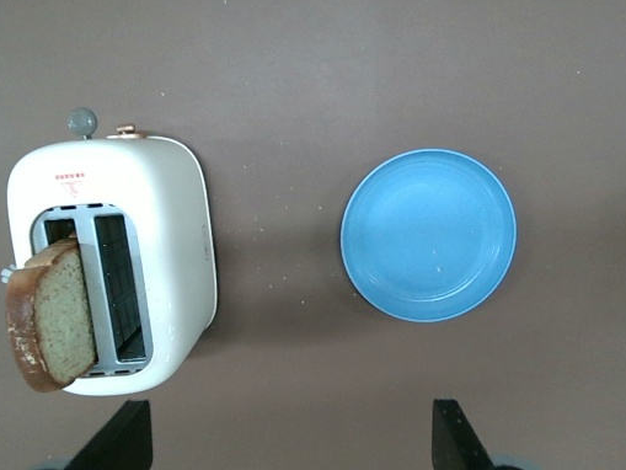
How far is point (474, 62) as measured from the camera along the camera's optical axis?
52.1 centimetres

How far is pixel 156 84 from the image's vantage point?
20.80 inches

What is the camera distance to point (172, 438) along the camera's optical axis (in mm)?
608

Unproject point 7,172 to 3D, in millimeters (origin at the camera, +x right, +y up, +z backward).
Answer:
(-348, 71, -547)

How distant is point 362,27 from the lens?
515mm

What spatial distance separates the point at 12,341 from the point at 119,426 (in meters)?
0.255

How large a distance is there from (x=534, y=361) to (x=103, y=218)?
1.690ft

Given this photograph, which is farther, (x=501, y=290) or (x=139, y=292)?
(x=501, y=290)

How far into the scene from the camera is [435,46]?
518 mm

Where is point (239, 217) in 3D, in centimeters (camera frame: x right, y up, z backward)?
(-8.5, 2.1, -55.5)

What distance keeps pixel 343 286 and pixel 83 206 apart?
298mm

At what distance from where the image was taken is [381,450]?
0.609 m

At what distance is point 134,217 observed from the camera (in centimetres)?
39.4

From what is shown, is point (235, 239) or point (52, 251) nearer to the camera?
point (52, 251)

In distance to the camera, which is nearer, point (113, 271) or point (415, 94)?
point (113, 271)

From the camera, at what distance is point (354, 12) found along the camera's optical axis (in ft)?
1.682

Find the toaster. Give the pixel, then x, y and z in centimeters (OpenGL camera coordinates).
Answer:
(180, 238), at (-12.1, -0.3, -43.8)

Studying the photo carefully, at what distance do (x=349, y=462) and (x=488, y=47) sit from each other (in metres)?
0.529
